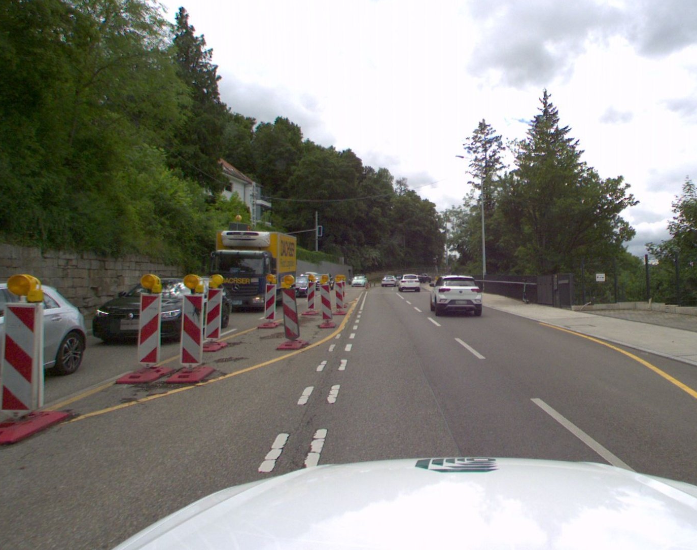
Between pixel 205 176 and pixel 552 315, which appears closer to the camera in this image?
pixel 552 315

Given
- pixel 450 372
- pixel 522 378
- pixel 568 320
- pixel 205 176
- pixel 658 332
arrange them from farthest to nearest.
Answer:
pixel 205 176
pixel 568 320
pixel 658 332
pixel 450 372
pixel 522 378

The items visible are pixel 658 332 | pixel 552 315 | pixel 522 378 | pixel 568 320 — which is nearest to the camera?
pixel 522 378

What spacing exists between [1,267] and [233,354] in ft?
22.3

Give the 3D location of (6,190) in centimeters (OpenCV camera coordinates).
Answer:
(-774, -197, 1349)

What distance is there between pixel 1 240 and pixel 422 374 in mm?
11319

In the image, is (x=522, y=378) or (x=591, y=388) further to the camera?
(x=522, y=378)

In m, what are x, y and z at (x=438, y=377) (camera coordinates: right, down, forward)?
(1.37, 1.50, 7.15)

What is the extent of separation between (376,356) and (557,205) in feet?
54.9

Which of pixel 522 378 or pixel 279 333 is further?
pixel 279 333

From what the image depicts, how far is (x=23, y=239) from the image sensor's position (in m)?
14.5

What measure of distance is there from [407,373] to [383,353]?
1847 mm

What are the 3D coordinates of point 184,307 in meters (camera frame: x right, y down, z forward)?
(-2.33, 0.49, 8.06)

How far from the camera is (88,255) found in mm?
17072

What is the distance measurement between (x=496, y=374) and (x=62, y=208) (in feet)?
46.9

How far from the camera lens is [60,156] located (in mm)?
16350

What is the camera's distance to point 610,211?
22.2m

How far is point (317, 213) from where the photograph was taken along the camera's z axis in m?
82.6

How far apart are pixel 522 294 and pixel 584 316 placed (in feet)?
32.9

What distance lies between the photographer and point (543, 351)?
369 inches

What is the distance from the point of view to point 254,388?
7177 millimetres

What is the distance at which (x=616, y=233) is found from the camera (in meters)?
24.0

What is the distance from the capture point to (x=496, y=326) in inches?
557
